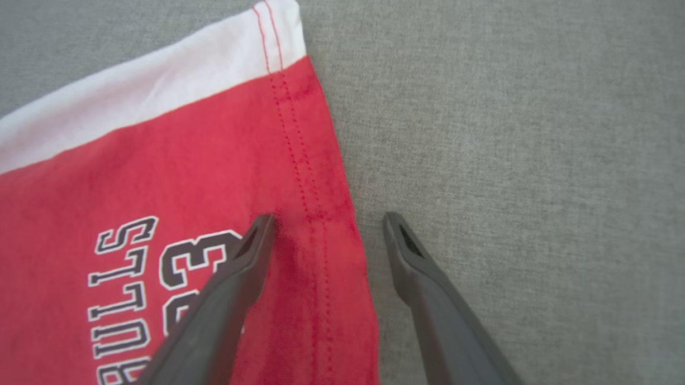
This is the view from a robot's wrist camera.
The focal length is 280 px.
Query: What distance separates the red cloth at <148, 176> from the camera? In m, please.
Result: 0.133m
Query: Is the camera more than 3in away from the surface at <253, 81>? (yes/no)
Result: yes
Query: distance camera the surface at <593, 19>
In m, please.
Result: 0.115m
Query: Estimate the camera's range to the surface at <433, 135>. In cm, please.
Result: 11.0cm
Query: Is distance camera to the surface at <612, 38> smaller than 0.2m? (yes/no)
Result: yes
